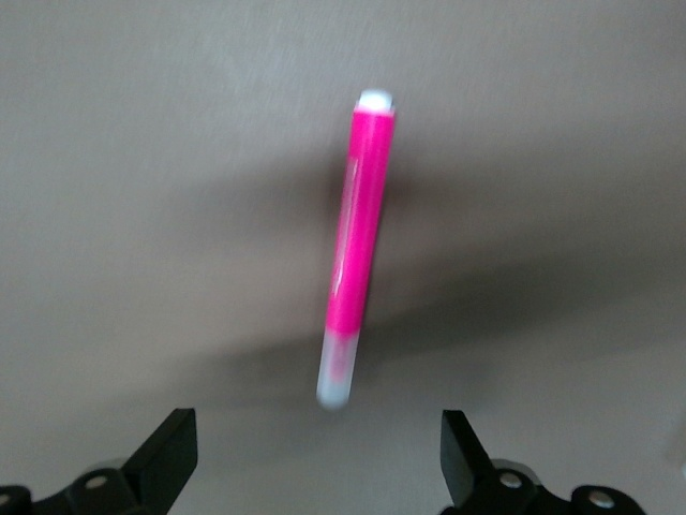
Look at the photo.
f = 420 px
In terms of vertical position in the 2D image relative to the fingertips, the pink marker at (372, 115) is further up.
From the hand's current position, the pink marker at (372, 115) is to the right.
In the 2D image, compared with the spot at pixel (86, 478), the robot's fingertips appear higher.
